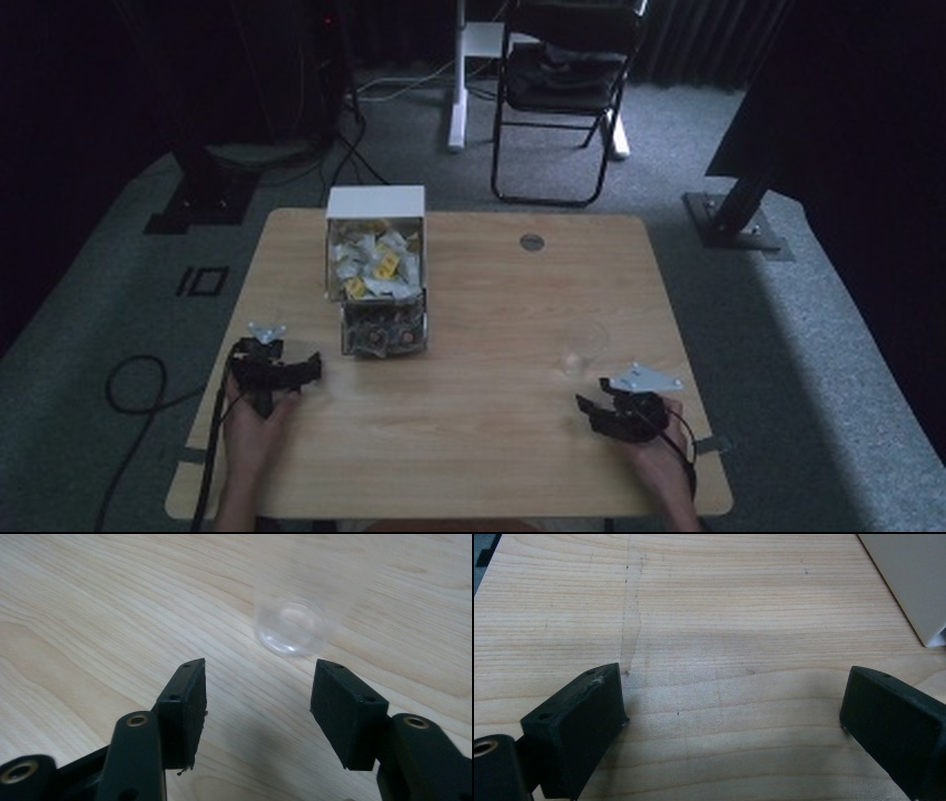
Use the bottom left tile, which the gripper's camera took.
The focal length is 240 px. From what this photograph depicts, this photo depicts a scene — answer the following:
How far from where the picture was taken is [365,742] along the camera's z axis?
72 mm

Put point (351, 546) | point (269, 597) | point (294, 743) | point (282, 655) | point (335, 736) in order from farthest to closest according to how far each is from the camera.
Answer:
point (351, 546), point (269, 597), point (282, 655), point (294, 743), point (335, 736)

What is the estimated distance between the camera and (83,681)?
13.9 centimetres

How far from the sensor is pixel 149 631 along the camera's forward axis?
15.9 centimetres

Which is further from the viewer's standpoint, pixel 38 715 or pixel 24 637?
pixel 24 637

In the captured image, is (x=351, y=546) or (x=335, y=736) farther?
(x=351, y=546)

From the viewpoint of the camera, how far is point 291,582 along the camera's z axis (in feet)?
0.608

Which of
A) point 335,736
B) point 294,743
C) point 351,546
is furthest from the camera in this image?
point 351,546

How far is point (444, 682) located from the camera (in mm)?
143

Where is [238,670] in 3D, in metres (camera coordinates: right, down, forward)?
(0.002, 0.002, 0.145)

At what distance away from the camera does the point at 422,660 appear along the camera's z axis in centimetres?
15.0

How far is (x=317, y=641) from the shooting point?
0.504 ft

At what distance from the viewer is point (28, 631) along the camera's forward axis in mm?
158

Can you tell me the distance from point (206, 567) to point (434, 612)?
17.2 centimetres

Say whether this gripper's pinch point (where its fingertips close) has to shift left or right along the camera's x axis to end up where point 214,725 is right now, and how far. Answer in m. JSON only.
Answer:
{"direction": "left", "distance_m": 0.020}

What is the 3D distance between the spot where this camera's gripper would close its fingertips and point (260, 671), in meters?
0.033

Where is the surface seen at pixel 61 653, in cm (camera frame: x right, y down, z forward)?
(-10.9, -0.8, 14.9)

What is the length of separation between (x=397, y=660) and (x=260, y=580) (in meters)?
0.108

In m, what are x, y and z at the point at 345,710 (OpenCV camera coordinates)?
(0.035, 0.014, 0.076)

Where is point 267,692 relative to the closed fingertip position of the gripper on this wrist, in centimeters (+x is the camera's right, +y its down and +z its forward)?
(0.9, 0.8, 2.6)

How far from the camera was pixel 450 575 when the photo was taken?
0.630ft

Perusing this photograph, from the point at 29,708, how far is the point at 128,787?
0.407 ft

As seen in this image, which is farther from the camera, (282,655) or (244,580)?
(244,580)

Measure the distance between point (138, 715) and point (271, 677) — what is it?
0.089 meters

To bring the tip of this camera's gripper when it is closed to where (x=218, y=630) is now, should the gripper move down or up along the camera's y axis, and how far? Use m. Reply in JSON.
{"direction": "up", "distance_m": 0.031}

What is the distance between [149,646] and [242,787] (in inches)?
3.86

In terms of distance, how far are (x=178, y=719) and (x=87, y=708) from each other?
88mm
